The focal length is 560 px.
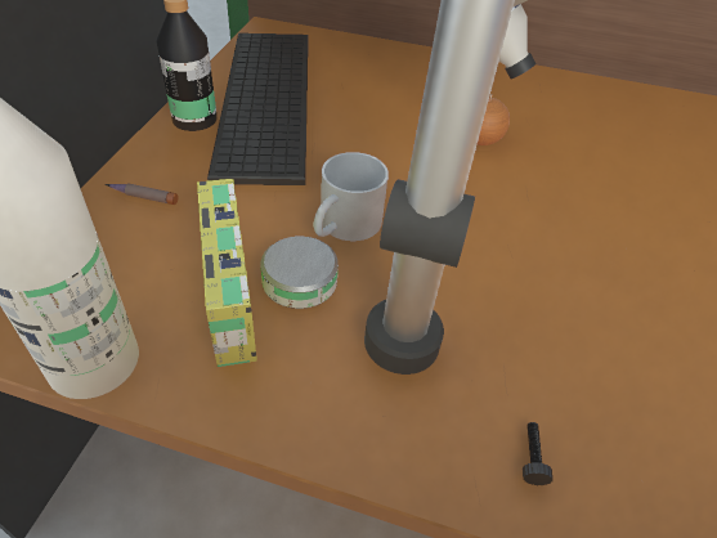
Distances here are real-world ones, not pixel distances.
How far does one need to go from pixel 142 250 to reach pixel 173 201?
0.083 meters

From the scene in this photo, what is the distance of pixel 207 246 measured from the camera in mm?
537

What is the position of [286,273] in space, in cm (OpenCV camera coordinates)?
(-7.8, 0.5, 59.5)

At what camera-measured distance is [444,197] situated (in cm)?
42.2

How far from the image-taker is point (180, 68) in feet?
2.470

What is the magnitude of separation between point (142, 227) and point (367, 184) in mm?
285

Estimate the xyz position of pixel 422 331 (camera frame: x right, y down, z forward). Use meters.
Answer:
(0.061, 0.059, 0.539)

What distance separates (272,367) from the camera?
0.555m

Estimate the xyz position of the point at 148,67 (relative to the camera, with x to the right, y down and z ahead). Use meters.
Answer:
(-0.427, -0.410, 1.117)

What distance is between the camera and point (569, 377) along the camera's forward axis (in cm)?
57.3

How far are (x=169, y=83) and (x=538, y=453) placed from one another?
0.659 m

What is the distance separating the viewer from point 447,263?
1.477 feet

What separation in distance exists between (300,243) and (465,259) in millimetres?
200

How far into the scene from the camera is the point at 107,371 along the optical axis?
1.652 feet

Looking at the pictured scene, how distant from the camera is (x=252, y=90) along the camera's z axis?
882 mm

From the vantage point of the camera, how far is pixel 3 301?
1.370 feet

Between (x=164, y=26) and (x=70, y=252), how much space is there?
1.492ft
